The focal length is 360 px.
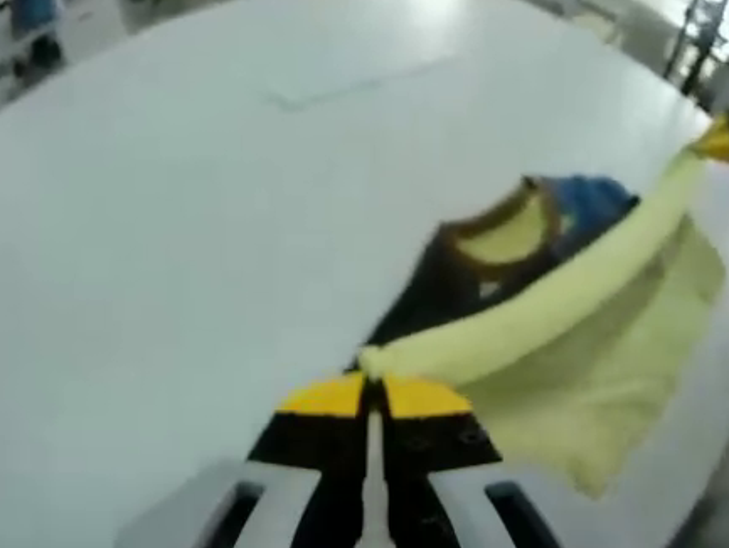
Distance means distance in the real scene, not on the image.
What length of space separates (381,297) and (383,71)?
12.67 inches

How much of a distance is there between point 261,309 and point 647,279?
0.315 meters

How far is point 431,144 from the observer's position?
13.36 inches

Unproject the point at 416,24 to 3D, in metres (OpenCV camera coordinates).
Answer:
(0.092, -0.433, 0.513)

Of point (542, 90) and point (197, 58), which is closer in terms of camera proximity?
point (542, 90)

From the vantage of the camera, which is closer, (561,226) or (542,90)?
(561,226)

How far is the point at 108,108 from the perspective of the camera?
0.395 metres

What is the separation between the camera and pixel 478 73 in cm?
42.1

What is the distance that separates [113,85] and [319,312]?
0.552 meters

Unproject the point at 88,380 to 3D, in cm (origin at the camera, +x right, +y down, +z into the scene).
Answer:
(-21.3, 9.2, 21.0)

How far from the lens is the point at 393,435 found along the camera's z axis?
0.085 m

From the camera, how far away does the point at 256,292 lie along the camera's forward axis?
25.5 centimetres

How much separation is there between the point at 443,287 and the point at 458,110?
23.9cm

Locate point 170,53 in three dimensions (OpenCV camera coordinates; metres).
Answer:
(-0.353, -0.379, 0.480)

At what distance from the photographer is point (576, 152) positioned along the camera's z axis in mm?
339

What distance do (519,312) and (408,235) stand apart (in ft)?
0.461

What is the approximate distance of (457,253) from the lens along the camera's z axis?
259 mm

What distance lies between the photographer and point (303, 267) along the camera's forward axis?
26.6 cm

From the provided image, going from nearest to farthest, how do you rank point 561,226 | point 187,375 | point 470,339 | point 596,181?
point 470,339 < point 187,375 < point 561,226 < point 596,181

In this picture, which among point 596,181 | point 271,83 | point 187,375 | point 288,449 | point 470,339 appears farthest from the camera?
point 271,83

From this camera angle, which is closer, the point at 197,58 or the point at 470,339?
the point at 470,339

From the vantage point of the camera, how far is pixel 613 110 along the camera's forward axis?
0.393m

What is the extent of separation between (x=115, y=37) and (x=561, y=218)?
2.273m
